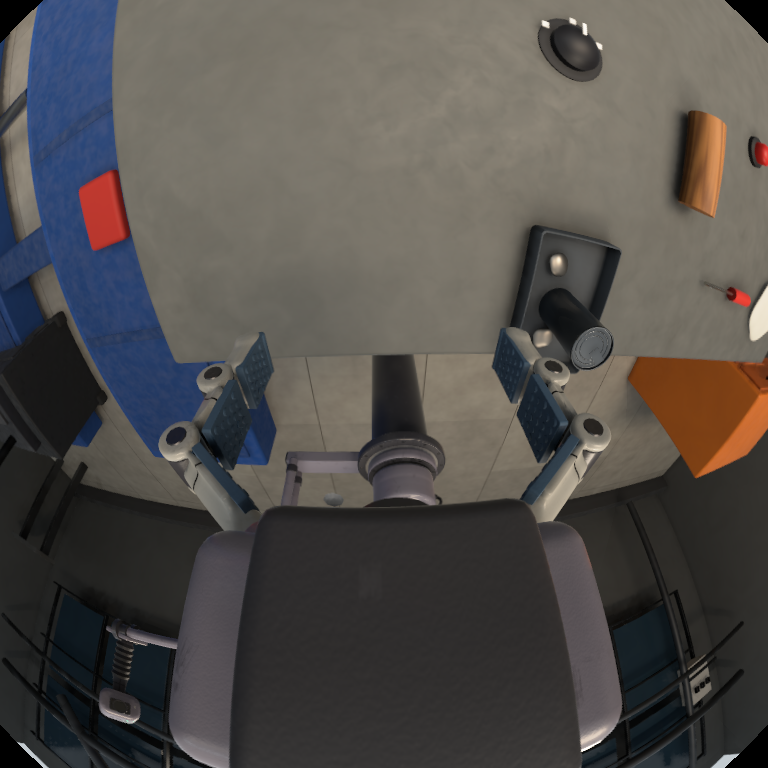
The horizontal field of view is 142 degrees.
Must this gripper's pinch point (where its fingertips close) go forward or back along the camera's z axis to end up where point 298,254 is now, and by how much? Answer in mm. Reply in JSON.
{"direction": "forward", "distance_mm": 216}

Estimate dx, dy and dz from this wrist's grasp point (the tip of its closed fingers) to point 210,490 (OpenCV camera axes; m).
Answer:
(-0.048, 0.046, -0.066)

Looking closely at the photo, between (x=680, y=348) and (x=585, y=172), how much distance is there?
1.543ft

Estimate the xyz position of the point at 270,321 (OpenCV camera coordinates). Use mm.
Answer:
(-162, -89, 415)

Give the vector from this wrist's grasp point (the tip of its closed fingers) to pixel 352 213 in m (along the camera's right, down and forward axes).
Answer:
(-0.037, -0.184, 0.186)

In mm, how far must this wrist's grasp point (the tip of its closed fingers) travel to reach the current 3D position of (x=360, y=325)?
296

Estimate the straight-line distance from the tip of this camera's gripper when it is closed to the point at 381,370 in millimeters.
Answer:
592

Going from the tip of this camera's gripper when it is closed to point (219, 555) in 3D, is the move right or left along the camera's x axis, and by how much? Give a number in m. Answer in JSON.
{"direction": "left", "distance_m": 0.028}

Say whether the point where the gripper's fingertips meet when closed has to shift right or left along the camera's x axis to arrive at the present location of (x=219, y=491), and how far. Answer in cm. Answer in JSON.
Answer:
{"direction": "left", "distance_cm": 4.2}

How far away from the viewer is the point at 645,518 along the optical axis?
8.458 feet

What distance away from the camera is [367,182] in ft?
0.989

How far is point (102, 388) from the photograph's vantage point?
1575 mm

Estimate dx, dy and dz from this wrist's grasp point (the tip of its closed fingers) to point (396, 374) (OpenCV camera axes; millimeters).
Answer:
(29, -5, 563)

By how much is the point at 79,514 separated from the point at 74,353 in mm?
3159

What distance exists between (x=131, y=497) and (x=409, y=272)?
4.040 m

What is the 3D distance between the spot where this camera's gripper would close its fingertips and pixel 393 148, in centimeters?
28.1

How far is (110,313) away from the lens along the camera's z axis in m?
0.893

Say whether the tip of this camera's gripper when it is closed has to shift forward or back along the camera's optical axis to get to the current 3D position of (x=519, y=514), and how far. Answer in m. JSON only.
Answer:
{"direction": "back", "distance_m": 0.110}

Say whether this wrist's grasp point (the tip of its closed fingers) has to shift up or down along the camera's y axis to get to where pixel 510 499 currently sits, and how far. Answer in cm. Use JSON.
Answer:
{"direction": "down", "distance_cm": 3.0}

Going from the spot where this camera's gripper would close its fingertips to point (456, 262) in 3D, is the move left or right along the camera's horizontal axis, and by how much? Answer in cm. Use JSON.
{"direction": "right", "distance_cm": 9.3}
